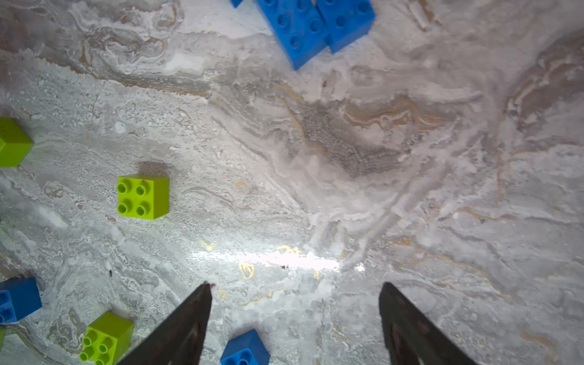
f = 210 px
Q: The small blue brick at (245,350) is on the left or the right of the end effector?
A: The answer is left.
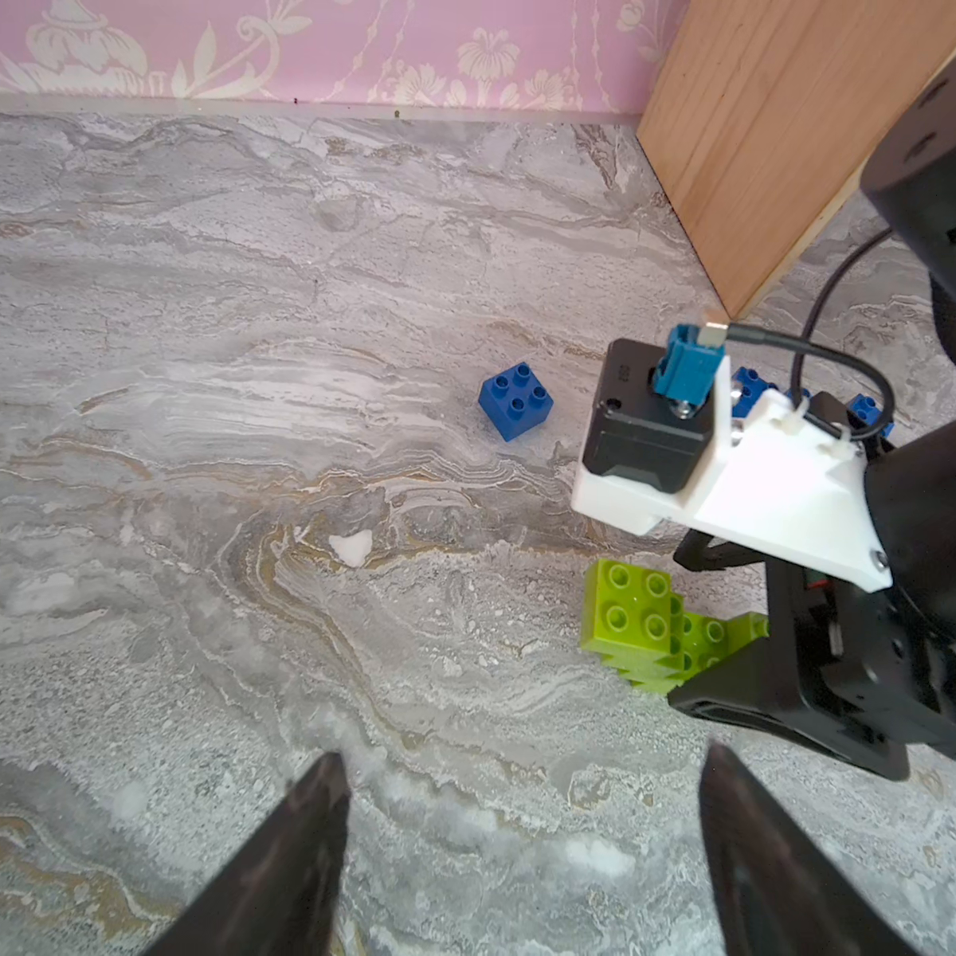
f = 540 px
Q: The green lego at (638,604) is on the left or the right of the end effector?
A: The answer is right.
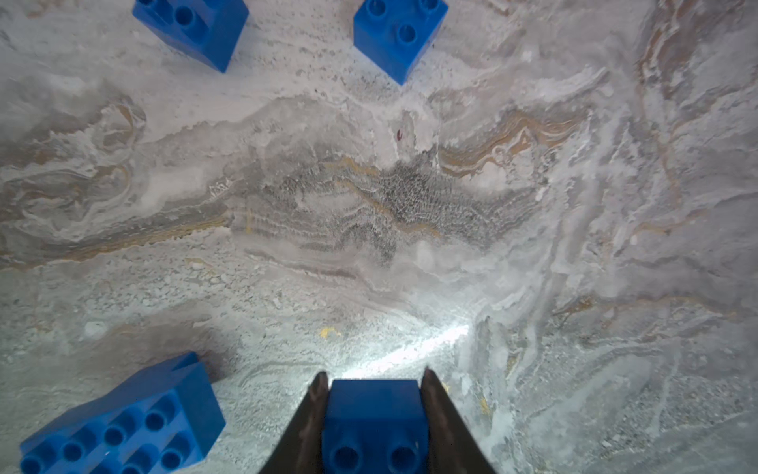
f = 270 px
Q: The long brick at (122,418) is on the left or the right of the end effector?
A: The answer is left.
